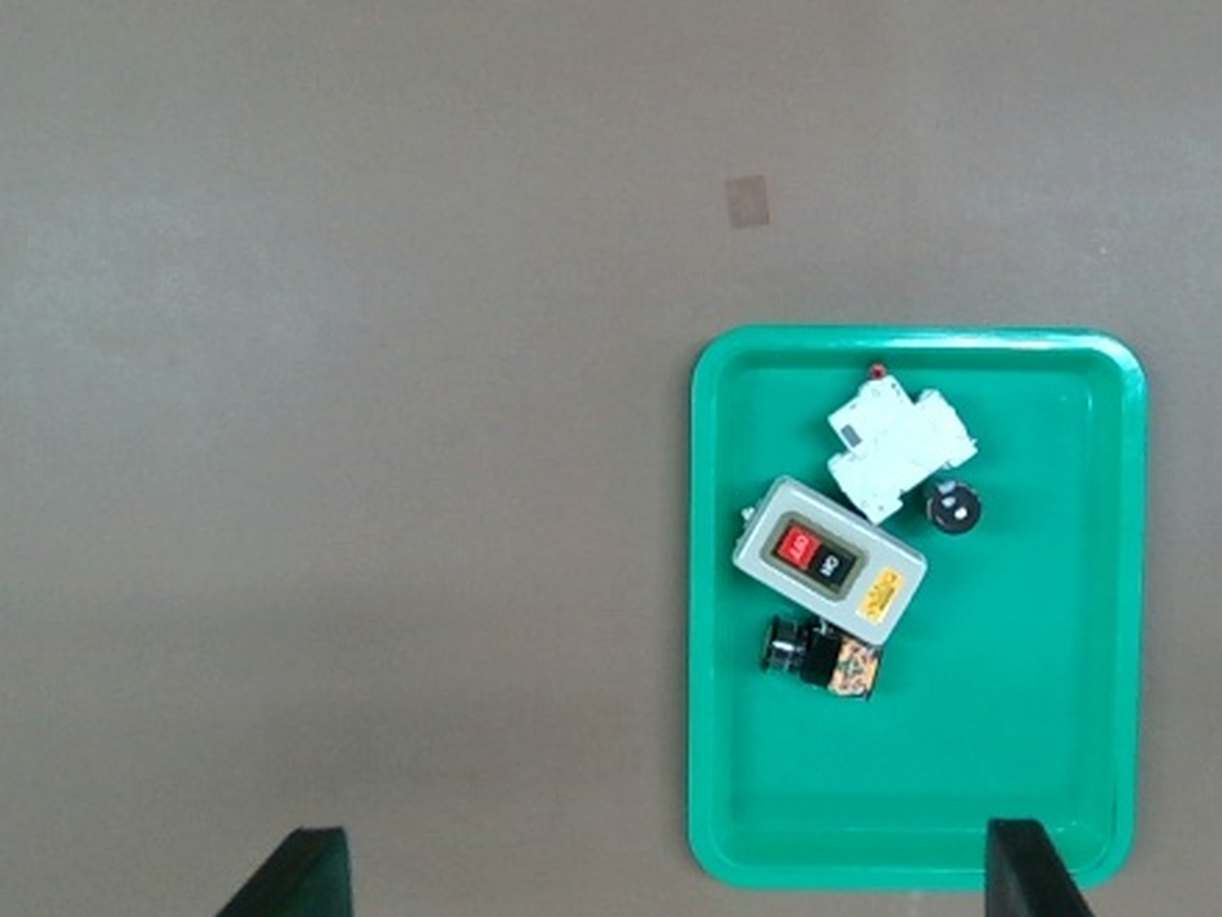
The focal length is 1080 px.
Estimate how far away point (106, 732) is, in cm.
65.6
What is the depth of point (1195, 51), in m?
0.640
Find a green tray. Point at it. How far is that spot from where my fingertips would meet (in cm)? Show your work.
Where the fingertips would meet: pixel (674, 844), depth ≈ 16.4 cm
Green tray: pixel (1001, 709), depth ≈ 65.4 cm
Forward = object depth − fingertip depth = 65.4 − 16.4 = 49.0 cm
Right of the fingertips ≈ 16.8 cm
Down from the fingertips ≈ 10.4 cm
Distance = √(forward² + right² + down²) = √(49.0² + 16.8² + 10.4²) = 52.8 cm
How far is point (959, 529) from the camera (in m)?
0.605
